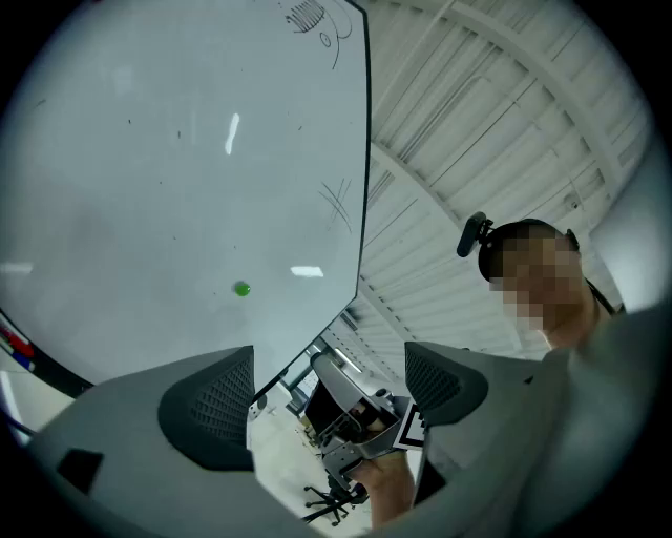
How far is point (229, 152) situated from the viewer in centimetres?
18.5

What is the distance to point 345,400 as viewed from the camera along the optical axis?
16.5 cm

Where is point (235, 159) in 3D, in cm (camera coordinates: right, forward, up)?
(-15.8, 19.8, 17.5)

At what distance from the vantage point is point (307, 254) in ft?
1.45

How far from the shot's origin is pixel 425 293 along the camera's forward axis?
2.09 m

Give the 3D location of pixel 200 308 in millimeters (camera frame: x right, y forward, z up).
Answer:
(-267, 253, -79)

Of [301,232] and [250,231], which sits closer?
[250,231]

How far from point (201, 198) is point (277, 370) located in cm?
67.8

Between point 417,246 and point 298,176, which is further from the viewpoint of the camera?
point 417,246

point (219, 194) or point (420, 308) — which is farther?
point (420, 308)

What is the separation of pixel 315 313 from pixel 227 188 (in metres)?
0.53

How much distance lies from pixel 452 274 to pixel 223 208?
2.18 meters

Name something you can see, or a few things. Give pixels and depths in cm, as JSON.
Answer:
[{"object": "green magnet", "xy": [243, 290], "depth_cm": 32.2}]

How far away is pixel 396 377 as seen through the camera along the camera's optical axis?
13.068ft

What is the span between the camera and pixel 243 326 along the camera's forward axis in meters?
0.36

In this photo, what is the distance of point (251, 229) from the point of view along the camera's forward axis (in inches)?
11.08

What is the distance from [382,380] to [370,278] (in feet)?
12.95

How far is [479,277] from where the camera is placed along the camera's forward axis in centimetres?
144.2
